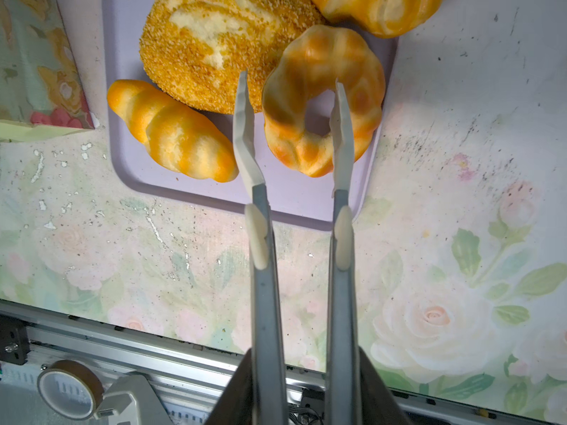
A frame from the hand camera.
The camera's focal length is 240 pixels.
- Distance of the seeded loaf at (198, 67) from camera < 10 cm? Return a boolean.
- false
- camera to point (518, 310) distance pls
Tell me briefly.
- 24.0 cm or so.
- nearer the camera? the tape roll at (69, 389) or point (201, 307)
Answer in a sentence.
- Point (201, 307) is closer.
- Tell me the distance between point (470, 80) and point (42, 306). Tell me briefly.
- Close to 58.0 cm.
- How far does the striped roll at (173, 131) lie from the point of view of this shot? Answer in a sentence.
- I'd estimate 21.8 cm.
- in the picture how much farther away point (62, 231) is than point (477, 41)
Answer in a sentence.
- The gap is 12.5 cm.
- Who's closer to the camera, point (42, 306) or point (470, 80)? Answer in a sentence.
- Pretty sure it's point (470, 80).
- What depth does the camera see point (56, 267) at? Tell me briefly.
- Looks like 34.0 cm.
